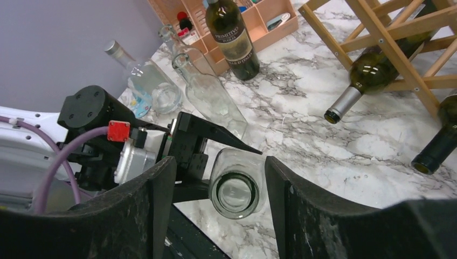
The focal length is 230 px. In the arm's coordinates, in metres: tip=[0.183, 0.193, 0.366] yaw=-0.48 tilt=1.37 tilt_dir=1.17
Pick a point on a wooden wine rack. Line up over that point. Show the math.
Wooden wine rack: at (372, 12)
Spot straight below the gripper: (291, 221)
Offset right in the picture ≈ 0.174 m
Offset up in the picture ≈ 0.260 m
Picture right, in the arm's axes = (cos(yaw), sin(yaw)) = (cos(-0.48), sin(-0.48)) = (0.887, -0.462)
Picture up, in the arm's axes = (-sin(yaw), cos(yaw)) = (0.462, 0.887)
Move = offset right * picture right + offset up * picture up = 0.174 * (0.887, -0.462) + 0.260 * (0.462, 0.887) = (0.274, 0.150) m
Target = tip + move = (0.183, 0.193) + (0.274, 0.150) = (0.457, 0.343) m
Distance to move = sqrt(0.274^2 + 0.150^2) = 0.312 m
Already lined up (within 0.02 m)? 0.312 >= 0.02, so no
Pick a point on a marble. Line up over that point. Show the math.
Marble: at (353, 155)
Spot straight below the gripper: (291, 221)
Offset right in the picture ≈ 0.133 m
Offset up in the picture ≈ 0.115 m
Picture right, in the arm's axes = (cos(yaw), sin(yaw)) = (cos(-0.48), sin(-0.48)) = (0.887, -0.462)
Picture up, in the arm's axes = (-sin(yaw), cos(yaw)) = (0.462, 0.887)
Move = offset right * picture right + offset up * picture up = 0.133 * (0.887, -0.462) + 0.115 * (0.462, 0.887) = (0.171, 0.041) m
Target = tip + move = (0.183, 0.193) + (0.171, 0.041) = (0.354, 0.234) m
Distance to move = sqrt(0.171^2 + 0.041^2) = 0.176 m
Already lined up (within 0.02 m)? 0.176 >= 0.02, so no
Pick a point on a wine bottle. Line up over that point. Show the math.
Wine bottle: at (427, 161)
Spot straight below the gripper: (291, 221)
Offset right in the picture ≈ 0.211 m
Offset up in the picture ≈ 0.061 m
Picture right, in the arm's axes = (cos(yaw), sin(yaw)) = (cos(-0.48), sin(-0.48)) = (0.887, -0.462)
Picture up, in the arm's axes = (-sin(yaw), cos(yaw)) = (0.462, 0.887)
Move = offset right * picture right + offset up * picture up = 0.211 * (0.887, -0.462) + 0.061 * (0.462, 0.887) = (0.215, -0.043) m
Target = tip + move = (0.183, 0.193) + (0.215, -0.043) = (0.398, 0.150) m
Distance to move = sqrt(0.215^2 + (-0.043)^2) = 0.219 m
Already lined up (within 0.02 m)? 0.219 >= 0.02, so no
